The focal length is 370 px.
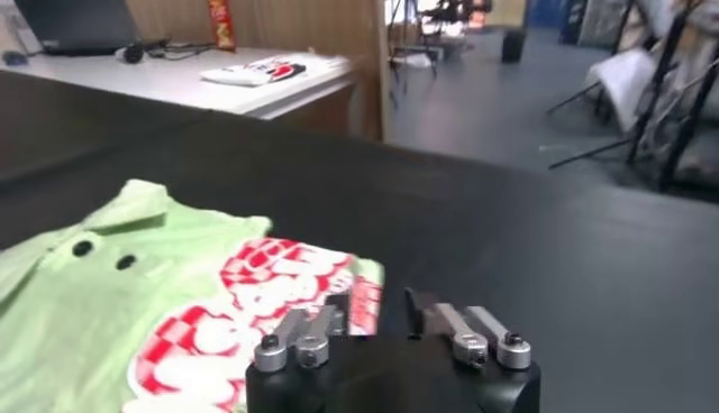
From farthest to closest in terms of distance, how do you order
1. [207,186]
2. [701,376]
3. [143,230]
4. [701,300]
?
[207,186] > [143,230] > [701,300] > [701,376]

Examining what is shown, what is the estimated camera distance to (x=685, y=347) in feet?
0.736

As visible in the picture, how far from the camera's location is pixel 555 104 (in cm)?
279.0

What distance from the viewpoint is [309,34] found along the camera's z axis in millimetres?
1332

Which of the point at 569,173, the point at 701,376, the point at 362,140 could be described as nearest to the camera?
the point at 701,376

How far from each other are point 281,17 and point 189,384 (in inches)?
56.32

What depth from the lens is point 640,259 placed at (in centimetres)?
28.6

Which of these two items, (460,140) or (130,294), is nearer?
(130,294)

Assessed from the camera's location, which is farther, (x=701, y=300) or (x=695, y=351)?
(x=701, y=300)

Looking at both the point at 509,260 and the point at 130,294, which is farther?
the point at 509,260

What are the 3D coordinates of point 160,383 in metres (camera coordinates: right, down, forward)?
(-0.102, 0.087, 0.185)

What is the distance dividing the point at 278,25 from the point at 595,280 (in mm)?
1420

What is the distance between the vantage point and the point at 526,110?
272.0cm

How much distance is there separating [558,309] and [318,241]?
194 millimetres

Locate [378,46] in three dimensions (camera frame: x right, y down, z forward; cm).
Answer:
(4.3, -45.8, 101.8)

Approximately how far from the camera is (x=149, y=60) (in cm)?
114.1

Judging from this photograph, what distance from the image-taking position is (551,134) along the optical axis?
2360mm

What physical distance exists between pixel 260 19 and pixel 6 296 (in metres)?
1.405

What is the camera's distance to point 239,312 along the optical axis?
221mm

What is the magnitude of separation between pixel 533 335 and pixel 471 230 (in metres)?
0.110

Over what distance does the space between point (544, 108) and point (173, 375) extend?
10.036 ft

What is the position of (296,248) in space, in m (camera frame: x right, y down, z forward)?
(-0.048, 0.026, 0.266)

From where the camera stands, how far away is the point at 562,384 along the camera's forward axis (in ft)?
0.688
